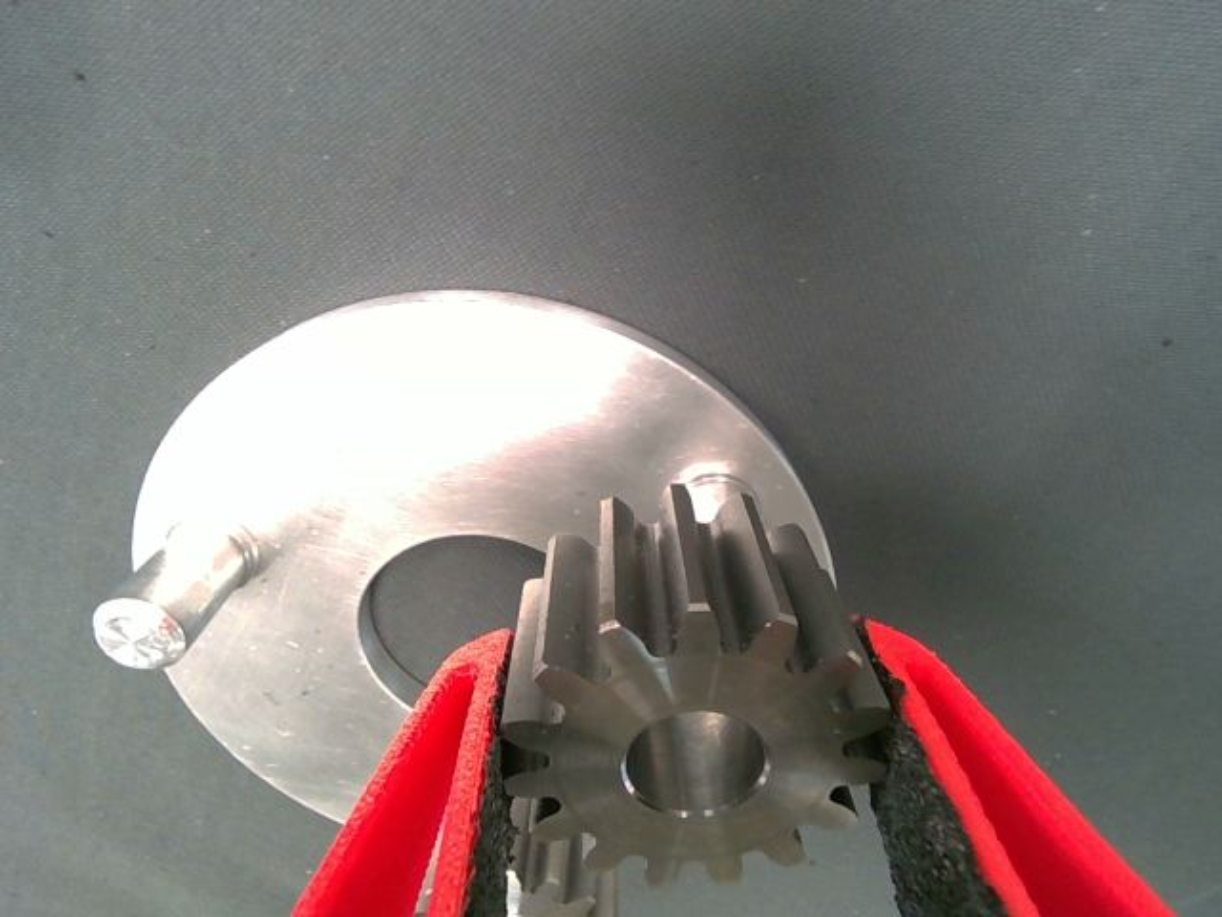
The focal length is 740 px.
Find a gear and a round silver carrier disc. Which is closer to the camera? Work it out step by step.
Gear: pixel (694, 686), depth: about 7.5 cm
Round silver carrier disc: pixel (401, 421), depth: about 12.5 cm
Depths: 7.5 < 12.5
Closer to the camera: gear
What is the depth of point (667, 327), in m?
0.12
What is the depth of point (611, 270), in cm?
11.9
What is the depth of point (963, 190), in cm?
11.1
